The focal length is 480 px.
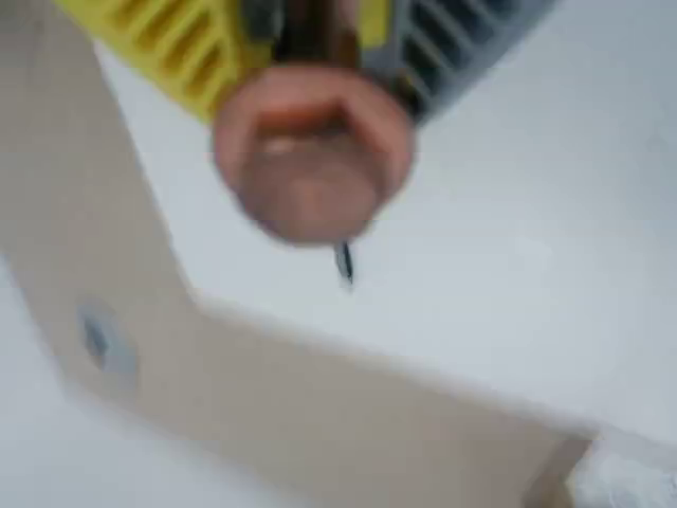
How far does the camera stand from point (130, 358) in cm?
25.4

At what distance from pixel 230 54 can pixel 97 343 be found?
0.224m

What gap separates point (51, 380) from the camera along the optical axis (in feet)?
0.886

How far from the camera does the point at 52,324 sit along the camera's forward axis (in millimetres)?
268

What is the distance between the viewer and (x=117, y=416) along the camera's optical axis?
10.77 inches

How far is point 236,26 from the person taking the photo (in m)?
0.079

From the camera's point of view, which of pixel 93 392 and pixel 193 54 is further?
pixel 93 392

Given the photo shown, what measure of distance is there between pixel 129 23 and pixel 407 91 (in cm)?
4.9

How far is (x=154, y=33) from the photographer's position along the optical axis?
0.273ft

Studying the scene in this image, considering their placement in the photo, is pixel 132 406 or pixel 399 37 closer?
pixel 399 37

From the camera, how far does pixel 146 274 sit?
225 mm

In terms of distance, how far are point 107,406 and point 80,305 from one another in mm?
66

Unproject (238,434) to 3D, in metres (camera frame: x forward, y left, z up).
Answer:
(0.248, 0.052, -0.093)

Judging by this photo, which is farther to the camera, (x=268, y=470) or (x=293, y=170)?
(x=268, y=470)

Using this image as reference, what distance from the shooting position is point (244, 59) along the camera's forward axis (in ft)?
0.274

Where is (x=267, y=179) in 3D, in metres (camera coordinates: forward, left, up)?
(0.073, 0.011, 0.011)
